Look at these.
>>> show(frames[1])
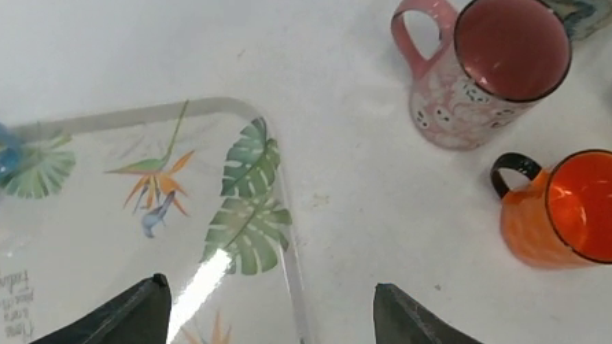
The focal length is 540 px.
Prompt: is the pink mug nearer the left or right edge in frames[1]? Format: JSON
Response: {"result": "right"}

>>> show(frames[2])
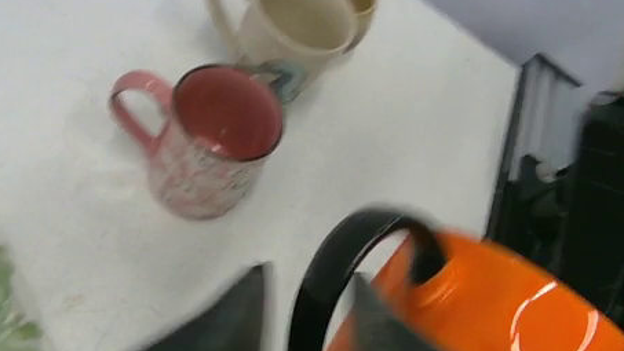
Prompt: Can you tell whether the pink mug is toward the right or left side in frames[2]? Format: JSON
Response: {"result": "left"}

